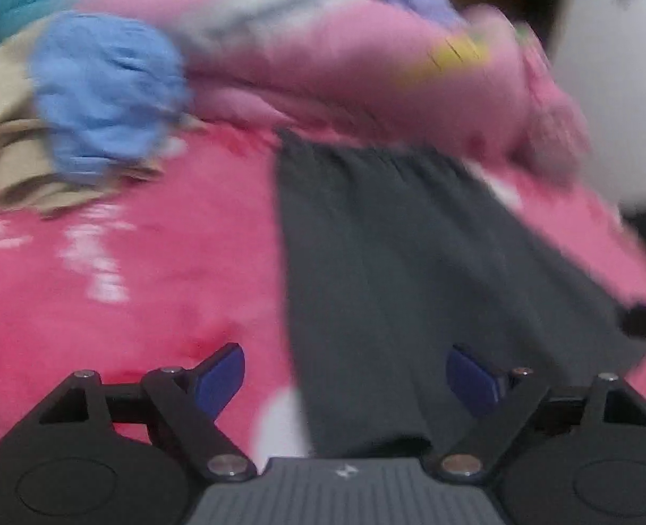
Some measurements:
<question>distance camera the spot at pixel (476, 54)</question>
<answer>588 mm</answer>
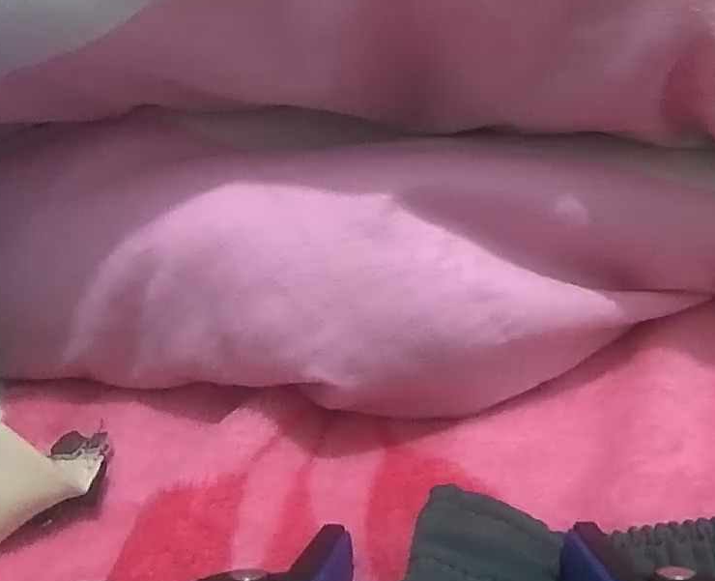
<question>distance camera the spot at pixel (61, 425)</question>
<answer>209 mm</answer>
